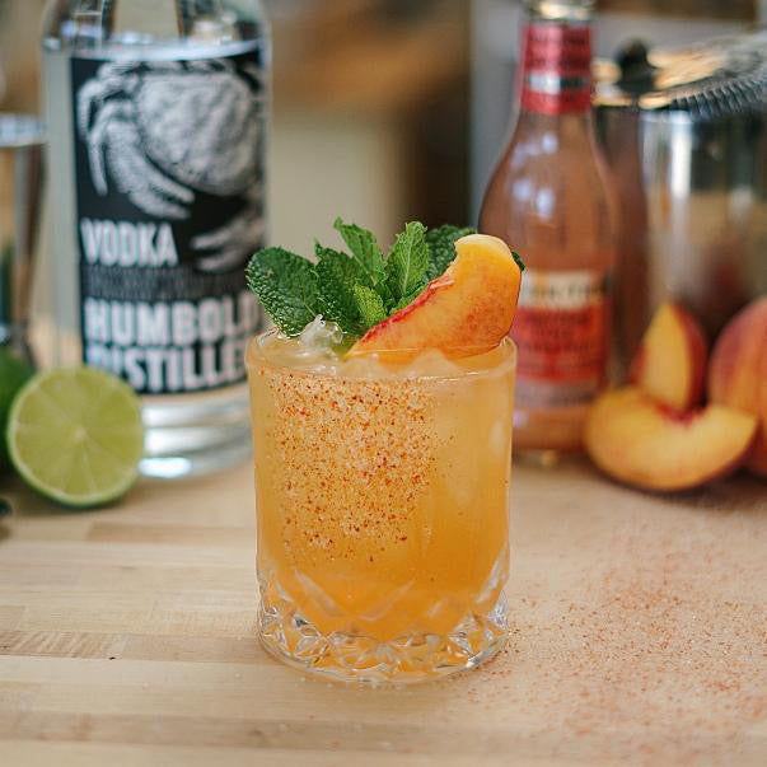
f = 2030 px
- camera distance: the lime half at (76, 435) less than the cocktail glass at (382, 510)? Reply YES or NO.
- NO
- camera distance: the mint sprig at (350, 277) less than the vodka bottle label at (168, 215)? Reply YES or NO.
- YES
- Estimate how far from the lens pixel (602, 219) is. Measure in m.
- 0.778 meters
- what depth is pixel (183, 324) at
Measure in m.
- 0.781 meters
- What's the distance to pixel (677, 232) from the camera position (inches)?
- 31.2 inches
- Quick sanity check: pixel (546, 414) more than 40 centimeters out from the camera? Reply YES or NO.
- YES
